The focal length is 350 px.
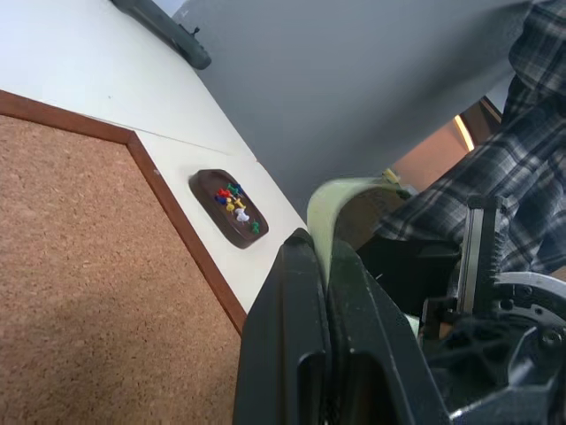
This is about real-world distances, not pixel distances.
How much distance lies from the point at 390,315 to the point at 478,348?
2.38 inches

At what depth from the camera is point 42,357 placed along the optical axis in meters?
0.127

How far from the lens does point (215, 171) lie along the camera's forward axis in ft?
1.295

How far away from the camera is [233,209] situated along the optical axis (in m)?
0.372

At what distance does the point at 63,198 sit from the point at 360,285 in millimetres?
179

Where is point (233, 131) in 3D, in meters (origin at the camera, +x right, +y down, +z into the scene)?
(-0.095, -0.155, 0.654)

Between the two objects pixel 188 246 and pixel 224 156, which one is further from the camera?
pixel 224 156

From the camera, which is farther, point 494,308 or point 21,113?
point 21,113

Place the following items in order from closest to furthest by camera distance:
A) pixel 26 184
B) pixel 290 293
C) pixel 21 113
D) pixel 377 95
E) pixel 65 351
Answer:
pixel 290 293 < pixel 65 351 < pixel 26 184 < pixel 21 113 < pixel 377 95

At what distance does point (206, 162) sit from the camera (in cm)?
43.3

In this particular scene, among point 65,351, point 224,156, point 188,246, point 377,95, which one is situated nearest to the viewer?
point 65,351

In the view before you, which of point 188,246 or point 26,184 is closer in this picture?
point 26,184

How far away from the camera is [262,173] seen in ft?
2.078

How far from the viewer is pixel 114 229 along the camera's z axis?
0.663 ft

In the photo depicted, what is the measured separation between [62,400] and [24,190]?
0.103 metres

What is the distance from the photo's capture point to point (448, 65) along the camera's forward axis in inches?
31.50

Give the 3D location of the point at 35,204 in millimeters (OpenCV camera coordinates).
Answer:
(-123, -5, 169)

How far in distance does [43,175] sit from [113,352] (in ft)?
0.343

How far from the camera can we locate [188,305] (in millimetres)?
212

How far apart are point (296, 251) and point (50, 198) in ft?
0.530

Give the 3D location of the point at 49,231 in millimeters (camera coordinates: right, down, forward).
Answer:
(-114, 9, 165)

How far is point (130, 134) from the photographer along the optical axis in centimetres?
28.6

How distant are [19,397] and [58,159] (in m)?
0.136
